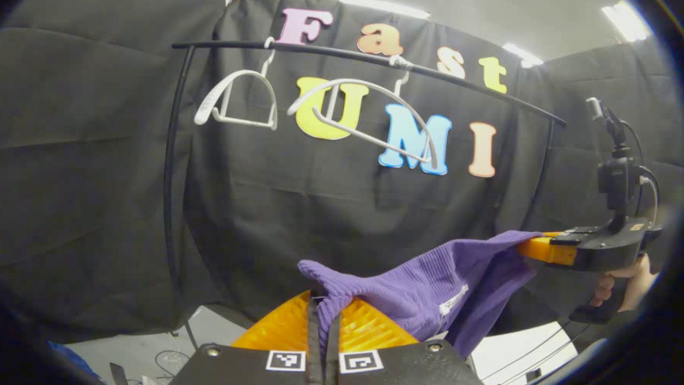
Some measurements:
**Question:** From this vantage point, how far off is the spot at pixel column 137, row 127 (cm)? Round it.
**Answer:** 62 centimetres

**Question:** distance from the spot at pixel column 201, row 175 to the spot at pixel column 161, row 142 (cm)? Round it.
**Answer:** 24 centimetres

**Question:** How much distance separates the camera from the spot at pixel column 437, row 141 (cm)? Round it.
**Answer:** 85 centimetres

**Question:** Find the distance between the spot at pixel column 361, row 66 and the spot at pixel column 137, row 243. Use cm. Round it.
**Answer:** 117 centimetres

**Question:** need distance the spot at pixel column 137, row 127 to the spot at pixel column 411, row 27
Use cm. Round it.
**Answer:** 119 centimetres

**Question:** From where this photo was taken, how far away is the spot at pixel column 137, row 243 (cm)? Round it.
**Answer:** 69 centimetres

